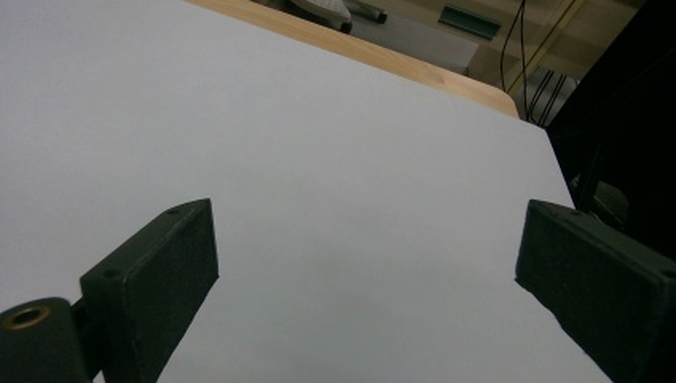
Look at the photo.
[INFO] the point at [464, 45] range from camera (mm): 1924
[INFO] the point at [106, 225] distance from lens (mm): 164
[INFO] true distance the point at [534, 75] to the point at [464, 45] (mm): 673
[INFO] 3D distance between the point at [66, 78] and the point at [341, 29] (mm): 1624
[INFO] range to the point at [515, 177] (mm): 272
